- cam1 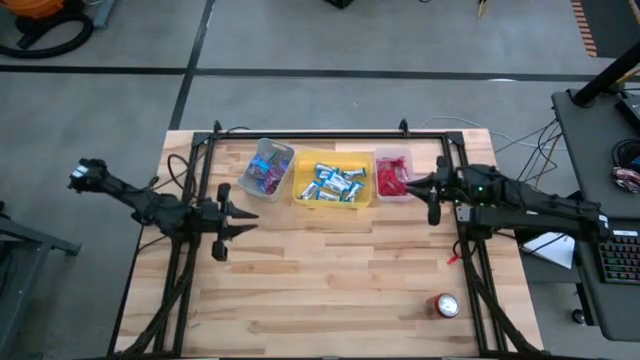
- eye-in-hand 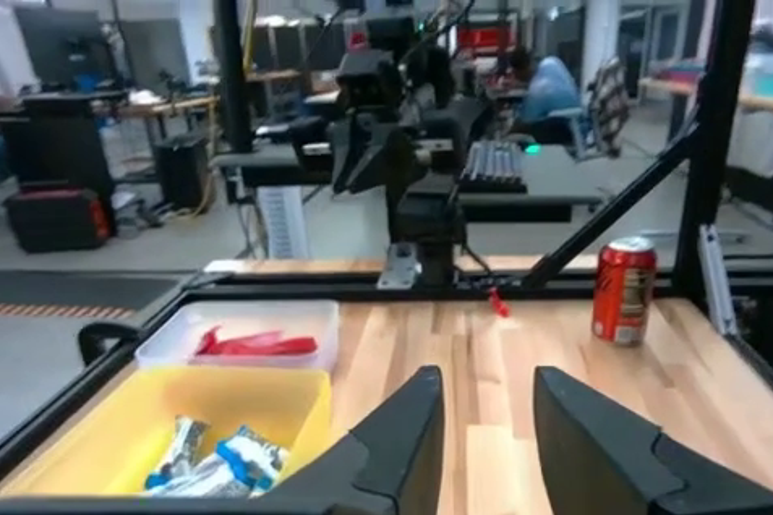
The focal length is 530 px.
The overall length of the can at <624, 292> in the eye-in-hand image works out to 12.6 cm.
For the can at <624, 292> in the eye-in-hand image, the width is 6.3 cm.
